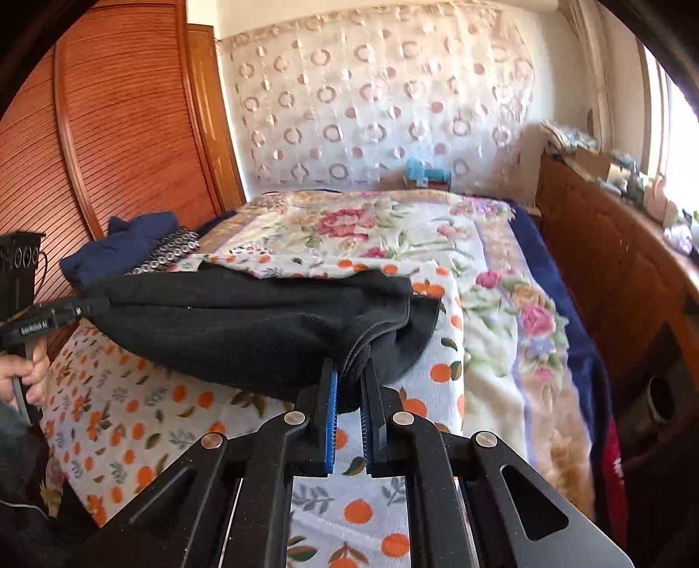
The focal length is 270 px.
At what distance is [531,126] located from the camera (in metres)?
1.250

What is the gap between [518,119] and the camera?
1.258 metres

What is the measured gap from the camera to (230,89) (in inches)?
59.70

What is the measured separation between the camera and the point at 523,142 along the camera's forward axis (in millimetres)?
1354

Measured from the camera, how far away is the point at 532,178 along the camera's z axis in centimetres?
148.5

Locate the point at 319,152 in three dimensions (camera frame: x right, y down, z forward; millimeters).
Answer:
(-204, -1074, 1809)

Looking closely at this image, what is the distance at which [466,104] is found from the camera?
132.2 cm

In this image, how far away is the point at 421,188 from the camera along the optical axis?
172.7cm

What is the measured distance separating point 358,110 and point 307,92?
1.274ft

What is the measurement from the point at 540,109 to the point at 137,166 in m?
2.328

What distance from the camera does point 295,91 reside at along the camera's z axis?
1504mm

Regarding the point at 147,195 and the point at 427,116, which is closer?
the point at 147,195

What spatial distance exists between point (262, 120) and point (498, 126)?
170.1 centimetres

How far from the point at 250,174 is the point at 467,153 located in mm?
1709

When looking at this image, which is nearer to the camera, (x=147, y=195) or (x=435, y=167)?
(x=147, y=195)

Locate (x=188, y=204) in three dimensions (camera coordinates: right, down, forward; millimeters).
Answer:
(-804, -471, 1158)

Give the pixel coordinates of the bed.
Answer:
(174, 414)

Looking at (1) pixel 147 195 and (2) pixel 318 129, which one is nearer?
(1) pixel 147 195
